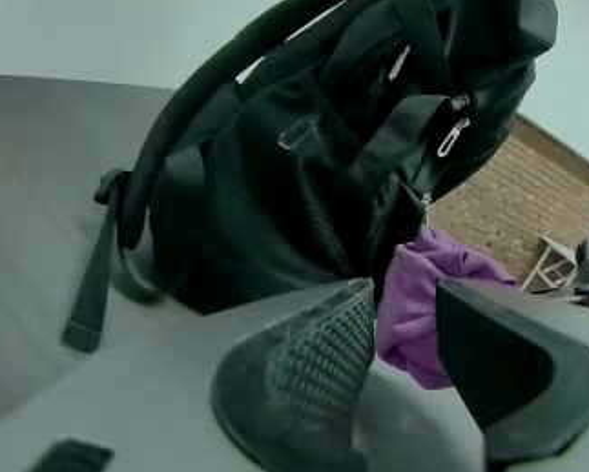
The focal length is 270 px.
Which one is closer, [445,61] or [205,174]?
[445,61]

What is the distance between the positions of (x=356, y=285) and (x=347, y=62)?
5.81 inches

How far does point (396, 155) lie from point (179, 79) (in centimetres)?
76.6

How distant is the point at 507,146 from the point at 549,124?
1.096 ft

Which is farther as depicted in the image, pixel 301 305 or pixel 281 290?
pixel 281 290

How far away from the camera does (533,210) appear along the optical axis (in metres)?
1.487

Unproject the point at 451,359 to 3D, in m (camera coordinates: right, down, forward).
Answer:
(0.059, 0.055, 0.103)

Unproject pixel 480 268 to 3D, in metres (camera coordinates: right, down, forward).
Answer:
(0.133, 0.033, 0.179)

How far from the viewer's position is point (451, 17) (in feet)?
0.451

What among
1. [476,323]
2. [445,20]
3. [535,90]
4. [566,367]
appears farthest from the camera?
[535,90]

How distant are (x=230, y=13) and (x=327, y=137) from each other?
764mm

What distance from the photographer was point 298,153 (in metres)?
0.191

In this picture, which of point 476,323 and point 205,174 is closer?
point 476,323

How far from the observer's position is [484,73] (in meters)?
0.181

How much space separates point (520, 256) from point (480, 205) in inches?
22.46

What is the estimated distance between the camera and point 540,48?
0.145m

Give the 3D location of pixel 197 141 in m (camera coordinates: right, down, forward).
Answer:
(-0.075, -0.066, 0.208)

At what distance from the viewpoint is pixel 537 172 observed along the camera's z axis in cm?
136.6

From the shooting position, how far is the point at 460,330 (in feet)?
0.303

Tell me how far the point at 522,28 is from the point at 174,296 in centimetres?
38.8

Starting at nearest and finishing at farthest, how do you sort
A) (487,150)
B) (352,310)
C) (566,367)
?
(566,367)
(352,310)
(487,150)

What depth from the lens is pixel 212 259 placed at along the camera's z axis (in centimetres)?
23.4

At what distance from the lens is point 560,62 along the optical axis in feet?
3.054
